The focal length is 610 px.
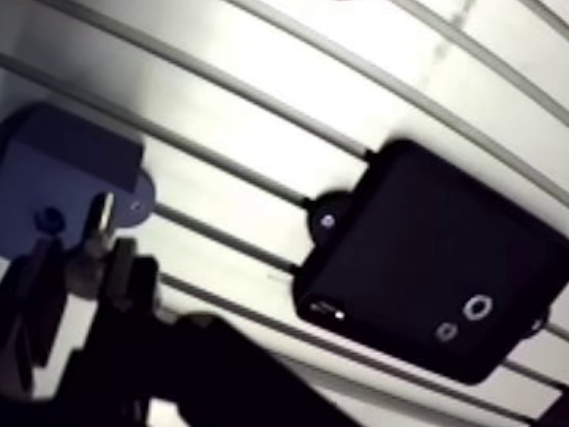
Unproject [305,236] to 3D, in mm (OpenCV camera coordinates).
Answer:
(15, 16, 428)

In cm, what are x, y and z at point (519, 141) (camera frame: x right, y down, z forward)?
(17.0, -5.0, 41.2)

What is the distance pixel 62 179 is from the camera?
31.3cm

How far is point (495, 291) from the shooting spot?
46.8 centimetres

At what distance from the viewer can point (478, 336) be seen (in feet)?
1.604

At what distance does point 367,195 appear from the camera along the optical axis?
15.81 inches

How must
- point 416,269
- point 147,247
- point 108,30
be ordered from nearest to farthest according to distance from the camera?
1. point 108,30
2. point 147,247
3. point 416,269

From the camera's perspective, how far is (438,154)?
41.0 cm

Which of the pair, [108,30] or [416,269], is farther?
[416,269]

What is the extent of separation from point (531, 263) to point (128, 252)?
1.276ft

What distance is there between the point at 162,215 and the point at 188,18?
138 mm

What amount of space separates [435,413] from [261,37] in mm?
373

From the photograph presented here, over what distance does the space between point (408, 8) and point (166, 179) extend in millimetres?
194

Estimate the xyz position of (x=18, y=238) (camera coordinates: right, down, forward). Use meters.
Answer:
(-0.152, 0.015, 0.325)

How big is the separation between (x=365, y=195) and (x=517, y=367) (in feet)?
0.852

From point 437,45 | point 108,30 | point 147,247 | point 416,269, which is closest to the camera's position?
point 108,30

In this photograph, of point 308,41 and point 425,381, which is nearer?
point 308,41

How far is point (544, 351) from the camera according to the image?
51.7cm

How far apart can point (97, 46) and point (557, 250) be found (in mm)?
376

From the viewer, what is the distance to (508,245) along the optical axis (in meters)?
0.449

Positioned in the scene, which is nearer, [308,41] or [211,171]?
[308,41]

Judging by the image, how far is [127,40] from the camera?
0.352 metres

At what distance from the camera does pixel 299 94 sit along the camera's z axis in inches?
14.90
